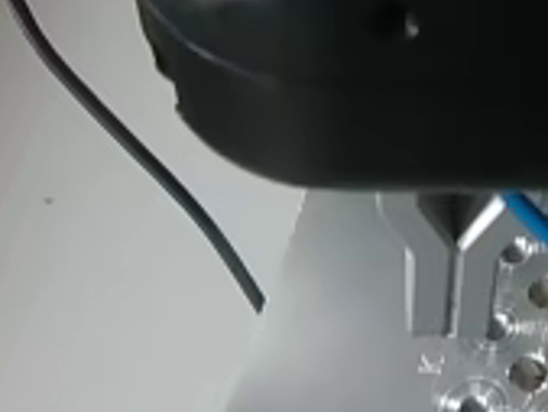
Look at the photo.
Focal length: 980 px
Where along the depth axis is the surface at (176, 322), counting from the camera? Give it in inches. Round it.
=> About 45in
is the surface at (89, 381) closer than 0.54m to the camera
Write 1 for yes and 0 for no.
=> 0
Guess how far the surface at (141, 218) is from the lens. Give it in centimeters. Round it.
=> About 125cm
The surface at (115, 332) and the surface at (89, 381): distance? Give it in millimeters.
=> About 63mm
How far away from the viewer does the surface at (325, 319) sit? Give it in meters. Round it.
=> About 0.24m
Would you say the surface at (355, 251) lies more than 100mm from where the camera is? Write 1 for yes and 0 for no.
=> 1
